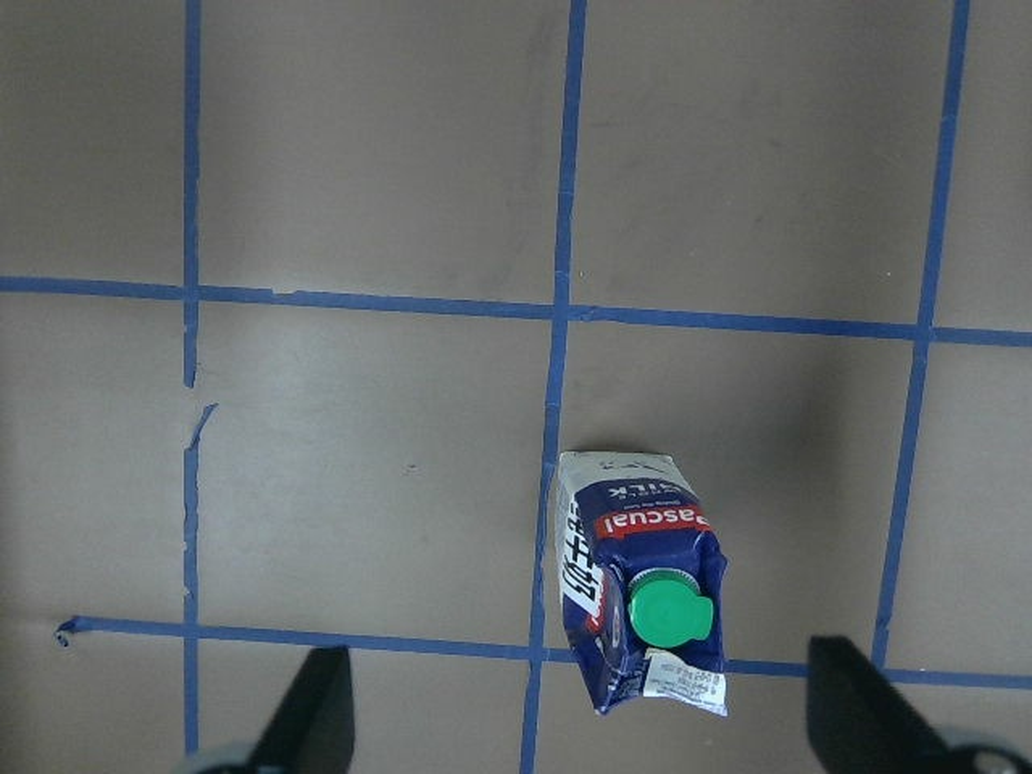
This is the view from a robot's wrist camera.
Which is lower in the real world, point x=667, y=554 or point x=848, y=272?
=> Point x=848, y=272 is lower.
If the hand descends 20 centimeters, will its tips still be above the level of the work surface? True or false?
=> True.
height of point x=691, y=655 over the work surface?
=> Its height is 19.3 centimeters.
